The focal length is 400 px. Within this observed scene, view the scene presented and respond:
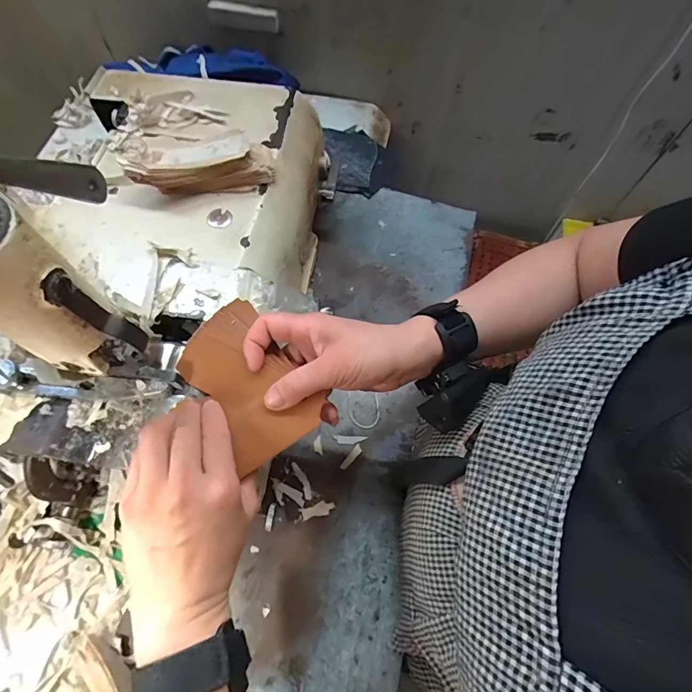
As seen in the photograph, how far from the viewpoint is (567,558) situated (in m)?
0.173

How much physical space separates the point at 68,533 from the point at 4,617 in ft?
0.291

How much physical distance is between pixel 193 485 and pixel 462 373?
21.6 centimetres

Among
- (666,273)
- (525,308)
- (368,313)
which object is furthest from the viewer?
(368,313)

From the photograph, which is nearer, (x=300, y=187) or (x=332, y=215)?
(x=300, y=187)

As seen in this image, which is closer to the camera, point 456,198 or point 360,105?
point 360,105

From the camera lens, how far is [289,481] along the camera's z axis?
1.375 feet

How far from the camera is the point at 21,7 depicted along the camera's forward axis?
66.7 cm

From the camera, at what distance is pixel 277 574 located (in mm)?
380

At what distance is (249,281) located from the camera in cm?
36.6

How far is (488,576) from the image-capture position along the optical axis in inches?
7.64

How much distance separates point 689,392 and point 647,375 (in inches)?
0.65

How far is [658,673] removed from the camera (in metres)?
0.142

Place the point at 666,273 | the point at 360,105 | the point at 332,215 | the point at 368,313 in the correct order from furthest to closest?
the point at 360,105 > the point at 332,215 > the point at 368,313 > the point at 666,273

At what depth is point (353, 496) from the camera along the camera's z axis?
0.417 metres

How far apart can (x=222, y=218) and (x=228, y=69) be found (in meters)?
0.322

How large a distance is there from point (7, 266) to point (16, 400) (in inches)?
7.21

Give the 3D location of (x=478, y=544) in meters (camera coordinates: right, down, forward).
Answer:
(0.068, 0.102, 0.205)

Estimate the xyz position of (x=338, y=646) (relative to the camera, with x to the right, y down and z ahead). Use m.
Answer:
(-0.007, 0.273, 0.360)

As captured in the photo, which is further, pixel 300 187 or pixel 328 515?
pixel 300 187

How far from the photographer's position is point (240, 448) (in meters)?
0.277

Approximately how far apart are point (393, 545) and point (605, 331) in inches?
11.50

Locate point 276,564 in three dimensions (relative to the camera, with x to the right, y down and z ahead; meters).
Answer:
(-0.067, 0.211, 0.383)
